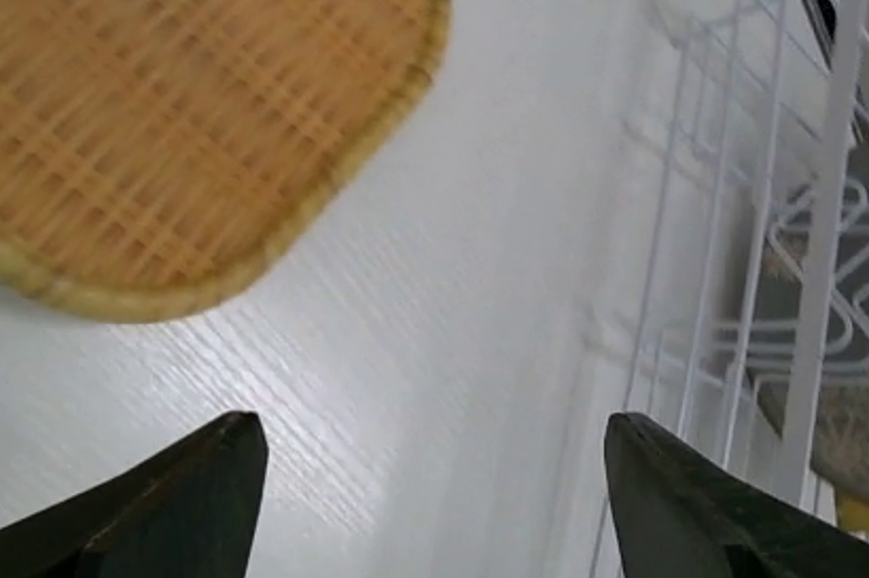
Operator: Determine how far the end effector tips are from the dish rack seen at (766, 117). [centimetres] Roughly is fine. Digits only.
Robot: 41
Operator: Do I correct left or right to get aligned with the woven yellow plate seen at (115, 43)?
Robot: left
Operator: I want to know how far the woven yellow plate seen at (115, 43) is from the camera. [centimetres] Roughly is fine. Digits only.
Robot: 22
